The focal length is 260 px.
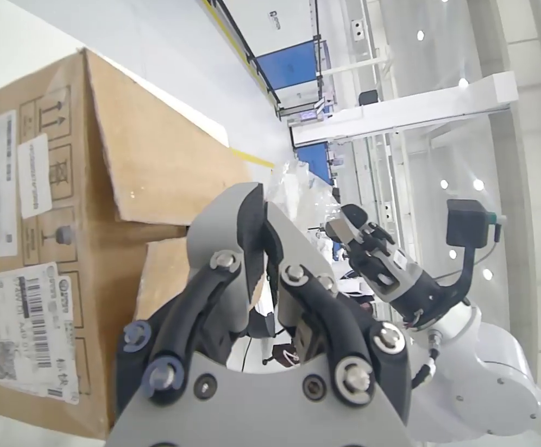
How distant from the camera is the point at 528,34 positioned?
3.651 meters

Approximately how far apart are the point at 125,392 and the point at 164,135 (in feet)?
0.638

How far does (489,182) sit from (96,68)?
6755 mm

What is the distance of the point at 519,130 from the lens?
13.680 ft

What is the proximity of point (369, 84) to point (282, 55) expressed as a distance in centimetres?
281.0

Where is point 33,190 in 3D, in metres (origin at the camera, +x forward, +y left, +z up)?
(0.152, 0.151, 0.020)

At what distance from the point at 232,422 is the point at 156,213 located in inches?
5.63

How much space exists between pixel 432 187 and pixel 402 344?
7350 mm

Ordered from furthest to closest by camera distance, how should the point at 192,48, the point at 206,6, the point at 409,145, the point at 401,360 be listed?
1. the point at 409,145
2. the point at 206,6
3. the point at 192,48
4. the point at 401,360

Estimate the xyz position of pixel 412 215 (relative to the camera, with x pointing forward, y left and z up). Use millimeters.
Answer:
(6509, -3511, 206)

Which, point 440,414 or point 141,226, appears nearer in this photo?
point 141,226

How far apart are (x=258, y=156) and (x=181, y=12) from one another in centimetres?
210.4

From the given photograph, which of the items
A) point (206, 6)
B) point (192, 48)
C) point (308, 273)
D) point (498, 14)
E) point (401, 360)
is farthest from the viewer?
point (498, 14)

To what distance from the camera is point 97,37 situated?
1065 millimetres

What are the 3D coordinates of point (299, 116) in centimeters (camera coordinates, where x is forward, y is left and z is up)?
(605.2, -70.0, 254.6)

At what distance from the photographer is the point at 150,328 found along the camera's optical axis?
7.5 cm

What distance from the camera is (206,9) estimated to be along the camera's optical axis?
2.370 meters

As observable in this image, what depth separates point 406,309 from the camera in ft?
0.977

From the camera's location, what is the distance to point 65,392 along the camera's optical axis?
146 millimetres

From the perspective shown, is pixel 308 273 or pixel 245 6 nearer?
pixel 308 273

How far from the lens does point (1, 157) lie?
16.0 cm

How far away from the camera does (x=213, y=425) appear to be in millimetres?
55

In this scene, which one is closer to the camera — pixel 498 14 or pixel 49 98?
pixel 49 98
